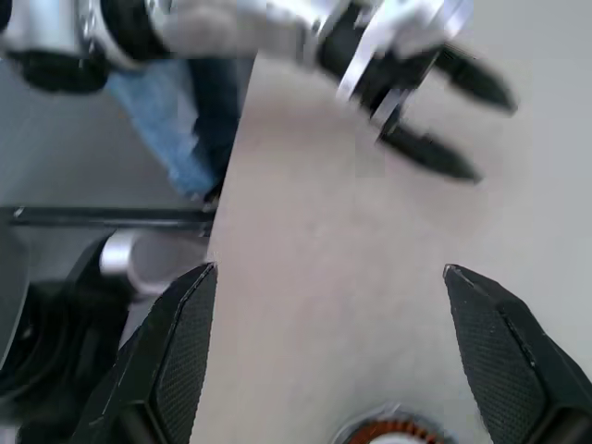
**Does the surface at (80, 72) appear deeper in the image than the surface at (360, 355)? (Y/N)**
Y

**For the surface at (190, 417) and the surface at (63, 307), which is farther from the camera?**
the surface at (63, 307)

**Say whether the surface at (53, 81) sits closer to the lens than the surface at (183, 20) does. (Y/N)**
N

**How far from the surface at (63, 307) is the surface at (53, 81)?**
23.7 cm

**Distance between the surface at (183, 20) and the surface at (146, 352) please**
26.3 cm

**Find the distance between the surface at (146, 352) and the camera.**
6.8 cm

